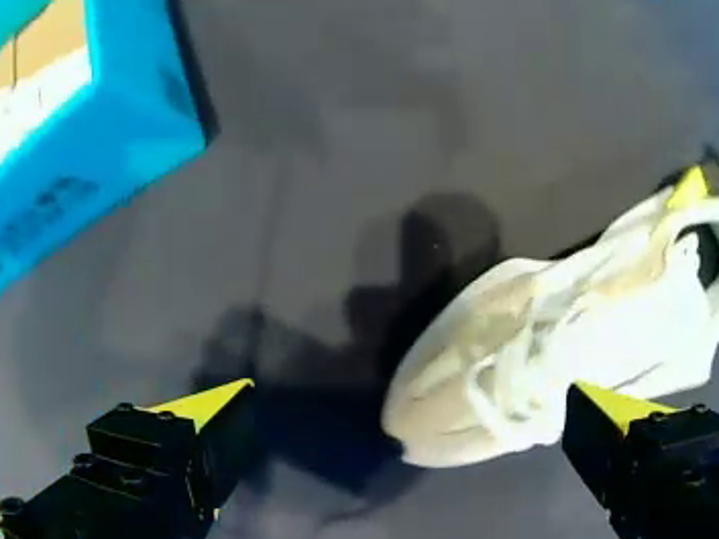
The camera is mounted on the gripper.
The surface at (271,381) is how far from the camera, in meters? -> 0.318m
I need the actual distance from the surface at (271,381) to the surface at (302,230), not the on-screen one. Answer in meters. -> 0.116m
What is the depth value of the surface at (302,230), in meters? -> 0.311m
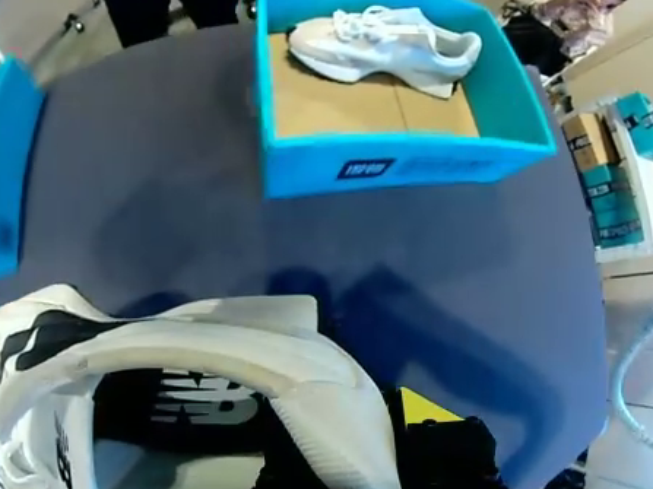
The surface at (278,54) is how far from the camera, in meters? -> 0.407m
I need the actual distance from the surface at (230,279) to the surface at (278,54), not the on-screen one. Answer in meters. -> 0.337m
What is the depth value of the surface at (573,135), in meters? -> 1.097m
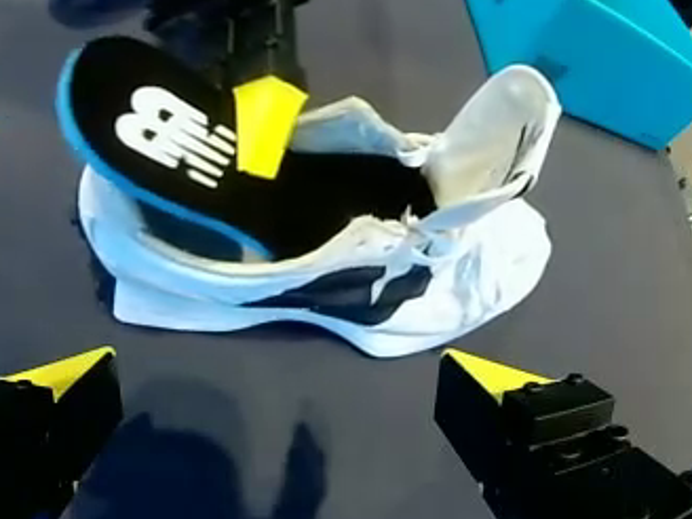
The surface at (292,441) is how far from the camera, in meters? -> 0.241m
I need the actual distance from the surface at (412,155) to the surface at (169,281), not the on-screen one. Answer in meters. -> 0.127m
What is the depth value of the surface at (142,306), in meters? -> 0.223m
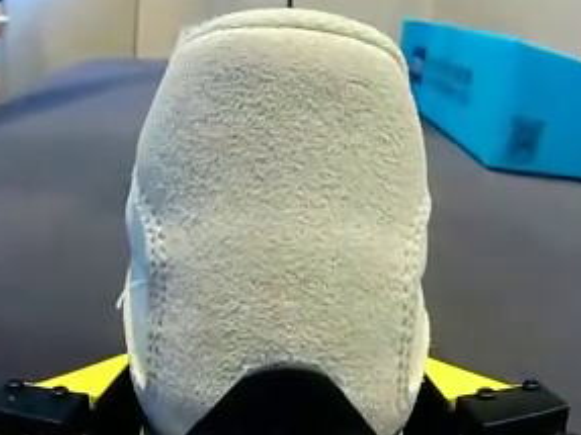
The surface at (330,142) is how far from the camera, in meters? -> 0.086m
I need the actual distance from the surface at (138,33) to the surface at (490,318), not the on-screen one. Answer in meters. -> 2.023m
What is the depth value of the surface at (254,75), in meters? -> 0.084m
